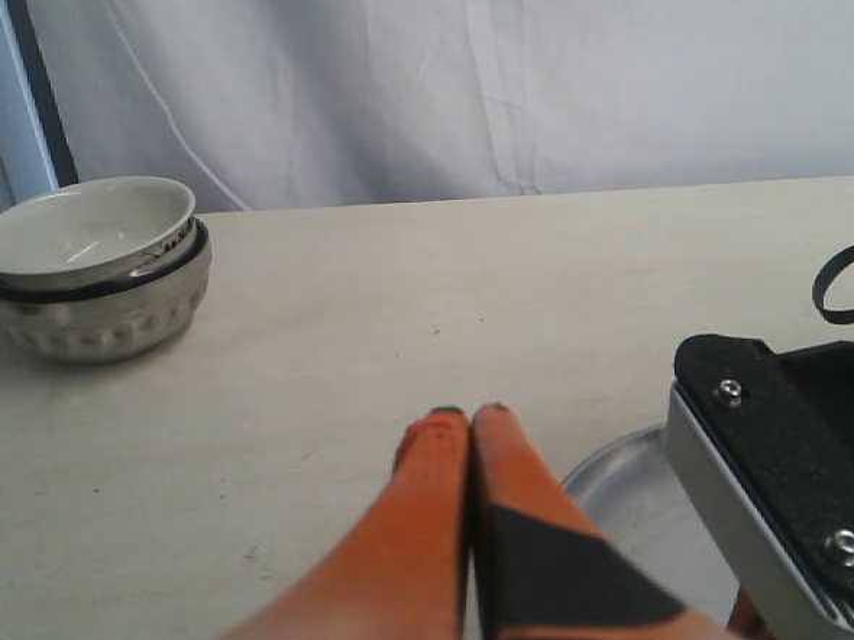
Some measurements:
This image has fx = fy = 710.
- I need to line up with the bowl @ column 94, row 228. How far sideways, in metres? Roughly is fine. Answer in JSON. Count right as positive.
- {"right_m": -0.25}
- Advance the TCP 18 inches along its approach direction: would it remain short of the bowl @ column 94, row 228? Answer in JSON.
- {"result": false}
